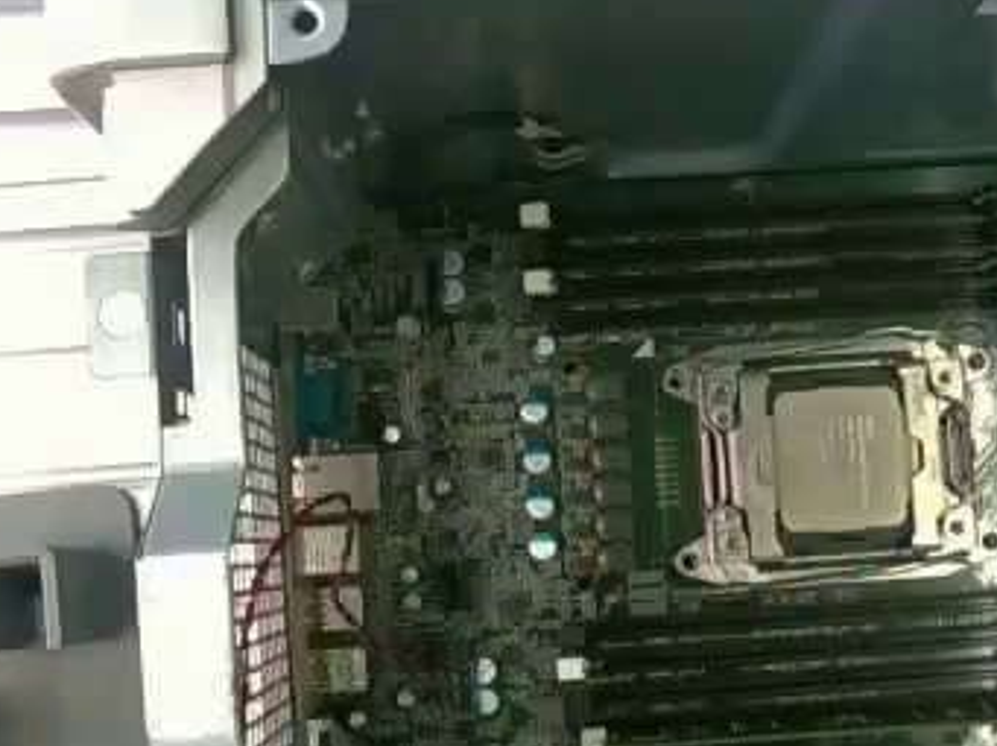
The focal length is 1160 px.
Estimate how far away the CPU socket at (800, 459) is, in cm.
36.2
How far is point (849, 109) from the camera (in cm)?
31.9
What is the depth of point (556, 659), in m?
0.34
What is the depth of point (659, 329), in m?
0.36
